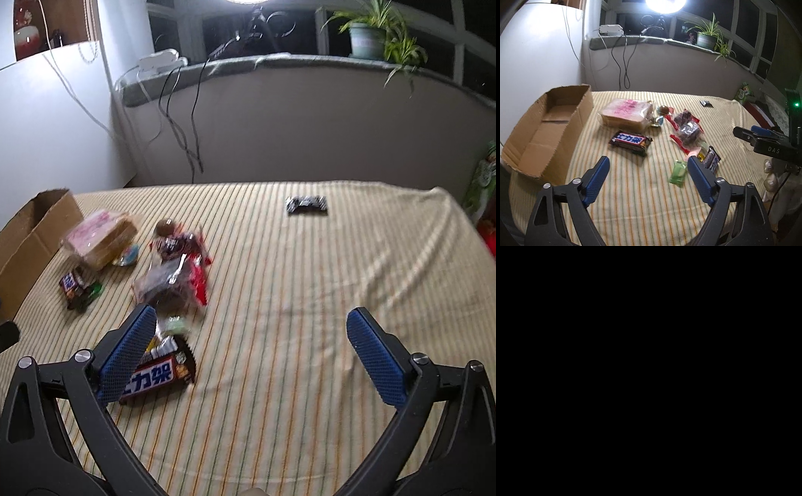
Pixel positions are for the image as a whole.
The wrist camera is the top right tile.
- Distance of the spot at pixel 590,191 relative to the spot at pixel 635,98, in cm? Digits only.
= 31.4
- Which of these is closer to the viewer: the spot at pixel 590,191 or the spot at pixel 635,98?
= spot at pixel 590,191
- Report the depth value at the spot at pixel 726,166. I need it in cm. Digits only.
= 20.1
